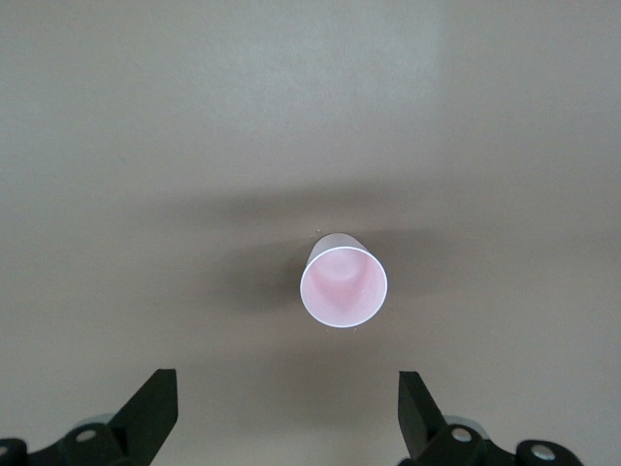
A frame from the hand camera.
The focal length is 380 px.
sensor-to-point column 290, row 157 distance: 371 millimetres
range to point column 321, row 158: 372 millimetres
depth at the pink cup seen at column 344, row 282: 408 millimetres
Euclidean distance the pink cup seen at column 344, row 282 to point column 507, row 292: 186 millimetres
